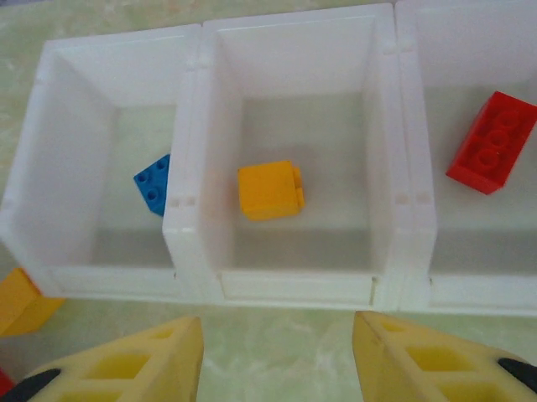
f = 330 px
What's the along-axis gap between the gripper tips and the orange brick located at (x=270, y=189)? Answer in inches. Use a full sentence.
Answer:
Depth-wise, along the approach, the orange brick located at (x=270, y=189) lies in front of the fingers by 5.3 in.
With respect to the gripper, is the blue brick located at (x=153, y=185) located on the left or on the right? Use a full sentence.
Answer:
Horizontally, the blue brick located at (x=153, y=185) is offset from the gripper to the left.
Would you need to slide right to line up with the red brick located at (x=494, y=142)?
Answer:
yes
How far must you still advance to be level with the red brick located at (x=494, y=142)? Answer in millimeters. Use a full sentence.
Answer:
Along the tool axis, the red brick located at (x=494, y=142) sits beyond the tool tip by 146 mm.
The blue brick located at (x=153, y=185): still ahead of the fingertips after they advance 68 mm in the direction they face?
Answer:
yes
